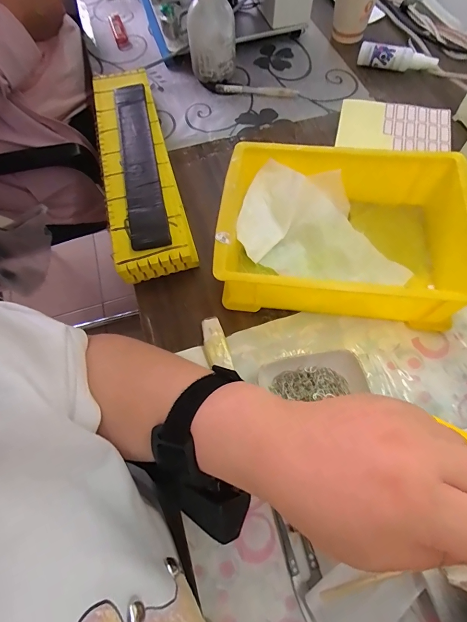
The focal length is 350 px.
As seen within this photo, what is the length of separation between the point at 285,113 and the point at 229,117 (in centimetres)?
8.6

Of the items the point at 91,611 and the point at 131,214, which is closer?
the point at 91,611

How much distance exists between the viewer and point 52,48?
0.59 m

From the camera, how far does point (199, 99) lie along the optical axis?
53.7cm

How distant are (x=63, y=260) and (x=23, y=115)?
27.57 inches

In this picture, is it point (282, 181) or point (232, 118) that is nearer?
point (282, 181)

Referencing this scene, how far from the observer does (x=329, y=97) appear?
0.52 meters

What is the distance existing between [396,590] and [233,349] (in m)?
0.22

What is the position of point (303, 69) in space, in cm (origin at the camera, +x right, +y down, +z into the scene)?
(11.3, -39.3, 55.3)

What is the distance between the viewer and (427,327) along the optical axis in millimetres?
351

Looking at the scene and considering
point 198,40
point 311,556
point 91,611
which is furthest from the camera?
point 198,40

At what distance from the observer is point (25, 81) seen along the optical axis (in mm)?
530

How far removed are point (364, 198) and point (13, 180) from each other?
604mm

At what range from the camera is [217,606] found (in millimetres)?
269

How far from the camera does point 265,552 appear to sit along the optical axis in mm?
284

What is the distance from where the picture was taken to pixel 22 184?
63.5cm

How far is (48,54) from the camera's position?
58.1 cm

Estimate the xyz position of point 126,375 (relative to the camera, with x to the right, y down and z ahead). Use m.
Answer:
(-0.085, 0.051, 0.275)

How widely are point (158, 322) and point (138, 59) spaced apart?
521 mm

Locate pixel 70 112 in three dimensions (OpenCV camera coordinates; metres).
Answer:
(-0.305, -0.372, 0.629)

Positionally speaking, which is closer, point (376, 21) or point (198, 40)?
point (198, 40)

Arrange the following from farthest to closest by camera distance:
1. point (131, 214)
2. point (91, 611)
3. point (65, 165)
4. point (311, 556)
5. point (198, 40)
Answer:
point (65, 165) > point (198, 40) > point (131, 214) > point (311, 556) > point (91, 611)

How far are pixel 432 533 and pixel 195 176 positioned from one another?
1.432ft
